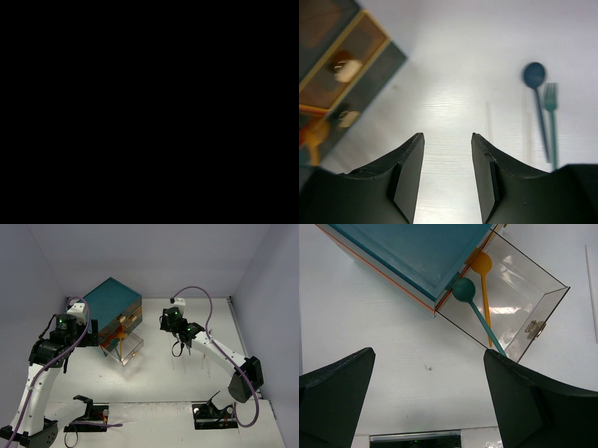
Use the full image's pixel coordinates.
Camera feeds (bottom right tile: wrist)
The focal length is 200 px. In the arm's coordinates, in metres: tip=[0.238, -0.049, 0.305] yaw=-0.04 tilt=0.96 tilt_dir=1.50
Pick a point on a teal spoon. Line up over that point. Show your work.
Teal spoon: pixel (464, 289)
Spot straight below the gripper: (428, 348)
Error right in the image: about 0.062 m
Error up in the image: about 0.102 m
Image right, in the arm's axes = (cos(yaw), sin(yaw)) = (cos(-0.04), sin(-0.04)) = (0.999, -0.040)
Image up, in the arm's axes = (-sin(yaw), cos(yaw)) = (0.040, 0.999)
Move = error right * image right + error up * image up = 0.062 * (0.999, -0.040) + 0.102 * (0.040, 0.999) = (0.066, 0.099) m
New position = tip + move = (0.238, -0.049) + (0.066, 0.099) = (0.304, 0.050) m
Length of the move = sqrt(0.066^2 + 0.099^2) = 0.119 m
Lined up already (within 0.02 m)? 0.119 >= 0.02, so no
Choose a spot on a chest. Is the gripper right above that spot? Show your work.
Chest: pixel (413, 241)
Spot straight below the gripper: (428, 348)
Error right in the image: about -0.018 m
Error up in the image: about 0.117 m
Image right, in the arm's axes = (cos(yaw), sin(yaw)) = (cos(-0.04), sin(-0.04)) = (0.999, -0.040)
Image up, in the arm's axes = (-sin(yaw), cos(yaw)) = (0.040, 0.999)
Move = error right * image right + error up * image up = -0.018 * (0.999, -0.040) + 0.117 * (0.040, 0.999) = (-0.013, 0.118) m
New position = tip + move = (0.238, -0.049) + (-0.013, 0.118) = (0.225, 0.069) m
Length of the move = sqrt((-0.013)^2 + 0.118^2) = 0.119 m
Lined up (within 0.02 m)? 0.119 >= 0.02, so no
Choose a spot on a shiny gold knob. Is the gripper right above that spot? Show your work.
Shiny gold knob: pixel (534, 327)
Spot straight below the gripper: (428, 348)
Error right in the image: about 0.180 m
Error up in the image: about 0.037 m
Image right, in the arm's axes = (cos(yaw), sin(yaw)) = (cos(-0.04), sin(-0.04)) = (0.999, -0.040)
Image up, in the arm's axes = (-sin(yaw), cos(yaw)) = (0.040, 0.999)
Move = error right * image right + error up * image up = 0.180 * (0.999, -0.040) + 0.037 * (0.040, 0.999) = (0.181, 0.030) m
New position = tip + move = (0.238, -0.049) + (0.181, 0.030) = (0.419, -0.019) m
Length of the move = sqrt(0.181^2 + 0.030^2) = 0.183 m
Lined up (within 0.02 m)? 0.183 >= 0.02, so no
